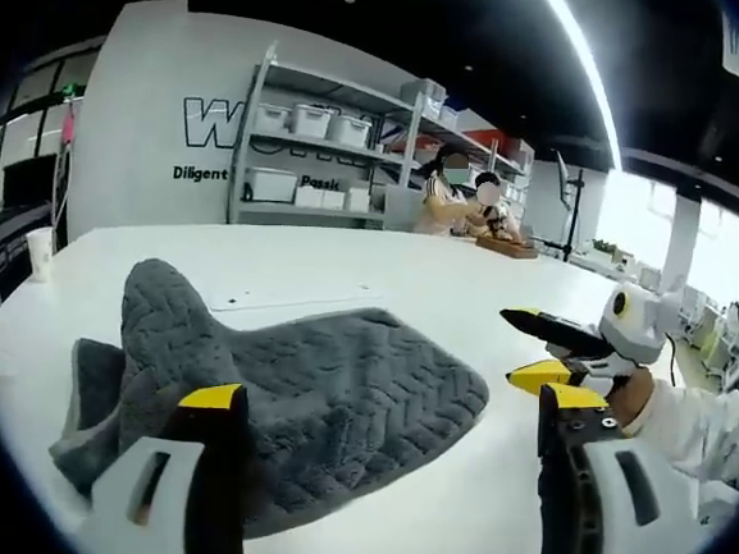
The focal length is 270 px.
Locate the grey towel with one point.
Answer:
[309, 385]

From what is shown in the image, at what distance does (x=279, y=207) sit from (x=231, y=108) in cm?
114.3

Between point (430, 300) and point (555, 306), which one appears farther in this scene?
point (555, 306)

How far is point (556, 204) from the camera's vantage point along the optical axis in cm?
463.3

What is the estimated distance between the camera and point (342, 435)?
0.142 meters

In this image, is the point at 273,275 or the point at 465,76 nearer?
the point at 273,275

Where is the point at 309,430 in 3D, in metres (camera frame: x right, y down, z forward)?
(-0.038, 0.093, 0.142)

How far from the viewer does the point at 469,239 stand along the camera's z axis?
1.499 m

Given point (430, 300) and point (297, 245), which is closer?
point (430, 300)

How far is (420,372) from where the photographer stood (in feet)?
0.725

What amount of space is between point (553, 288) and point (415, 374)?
2.383 ft

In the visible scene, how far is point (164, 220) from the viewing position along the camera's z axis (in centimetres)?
189.6

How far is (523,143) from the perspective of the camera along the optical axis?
4.194 m

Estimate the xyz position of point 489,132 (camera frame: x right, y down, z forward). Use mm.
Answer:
(2184, -2680, 4124)

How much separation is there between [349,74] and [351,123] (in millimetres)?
1031

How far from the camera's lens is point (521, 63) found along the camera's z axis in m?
1.915

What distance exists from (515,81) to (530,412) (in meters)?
3.776

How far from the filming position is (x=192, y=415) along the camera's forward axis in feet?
0.222
